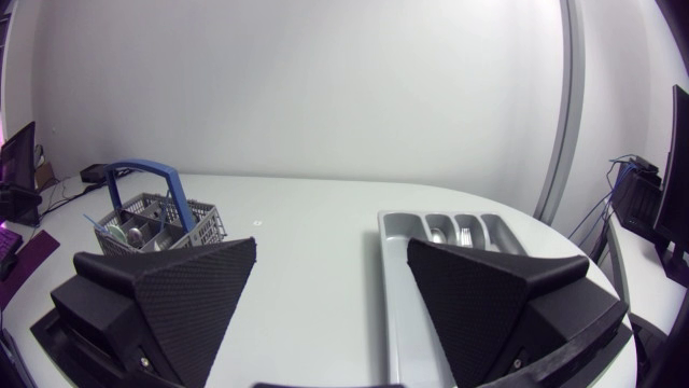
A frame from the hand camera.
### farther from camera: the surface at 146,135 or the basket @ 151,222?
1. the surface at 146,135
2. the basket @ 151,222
1

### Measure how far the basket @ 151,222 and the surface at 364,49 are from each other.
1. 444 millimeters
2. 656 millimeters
2

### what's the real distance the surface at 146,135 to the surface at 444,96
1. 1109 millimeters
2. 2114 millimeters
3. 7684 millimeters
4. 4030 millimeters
1

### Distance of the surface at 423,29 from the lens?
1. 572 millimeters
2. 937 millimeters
1

